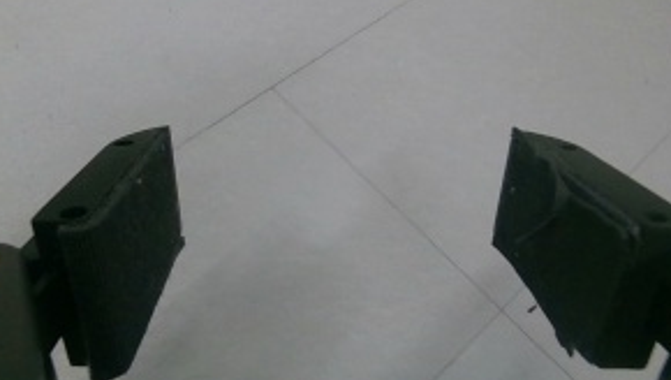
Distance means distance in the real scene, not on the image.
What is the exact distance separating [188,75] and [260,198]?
0.049 meters

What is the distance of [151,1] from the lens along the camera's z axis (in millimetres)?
170

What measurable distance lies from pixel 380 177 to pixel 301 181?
23 millimetres

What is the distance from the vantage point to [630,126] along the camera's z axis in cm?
16.4

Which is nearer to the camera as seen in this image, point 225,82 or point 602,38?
point 225,82

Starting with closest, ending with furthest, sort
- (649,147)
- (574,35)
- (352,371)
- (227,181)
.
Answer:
1. (352,371)
2. (227,181)
3. (649,147)
4. (574,35)

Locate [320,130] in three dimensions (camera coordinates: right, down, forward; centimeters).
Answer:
(-0.5, -1.8, 15.2)

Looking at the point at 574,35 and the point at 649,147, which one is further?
the point at 574,35

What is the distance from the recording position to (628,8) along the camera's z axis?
191 mm

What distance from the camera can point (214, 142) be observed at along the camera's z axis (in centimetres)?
14.6

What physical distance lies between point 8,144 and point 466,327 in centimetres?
13.5

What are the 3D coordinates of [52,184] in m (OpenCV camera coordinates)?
(-0.078, -0.002, 0.134)

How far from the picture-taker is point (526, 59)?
17.4 cm

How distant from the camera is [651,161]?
6.21 inches

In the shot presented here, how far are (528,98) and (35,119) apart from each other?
0.151 metres

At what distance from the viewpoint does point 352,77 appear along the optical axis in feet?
0.534

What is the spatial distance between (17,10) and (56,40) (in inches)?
0.79

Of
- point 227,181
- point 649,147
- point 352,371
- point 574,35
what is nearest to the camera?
point 352,371

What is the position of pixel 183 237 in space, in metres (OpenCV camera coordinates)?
(-0.039, 0.012, 0.128)

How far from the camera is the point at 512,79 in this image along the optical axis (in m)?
0.168

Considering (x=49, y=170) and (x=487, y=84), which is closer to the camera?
(x=49, y=170)

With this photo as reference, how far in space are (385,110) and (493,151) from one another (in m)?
0.035

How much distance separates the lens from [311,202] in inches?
5.49
